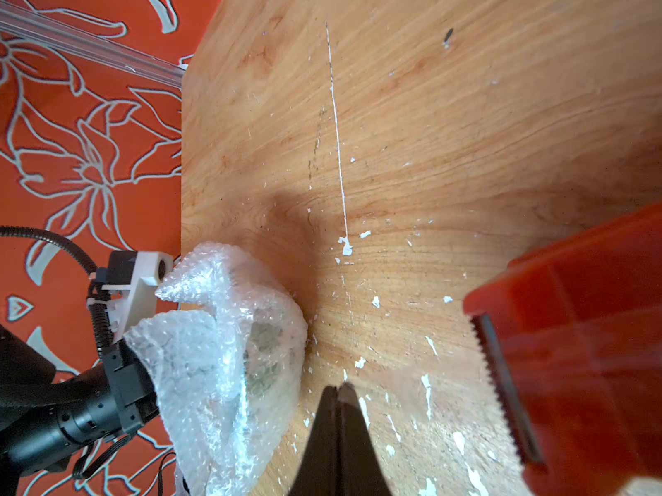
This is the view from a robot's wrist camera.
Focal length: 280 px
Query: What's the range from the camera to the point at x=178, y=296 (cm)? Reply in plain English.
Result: From the lens, the point at x=178, y=296 is about 23.5 cm away.
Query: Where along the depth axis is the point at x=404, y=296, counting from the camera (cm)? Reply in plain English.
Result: The distance between the lens and the point at x=404, y=296 is 16.7 cm.
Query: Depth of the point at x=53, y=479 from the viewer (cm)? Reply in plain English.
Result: Measured from the camera, the point at x=53, y=479 is 55.5 cm away.
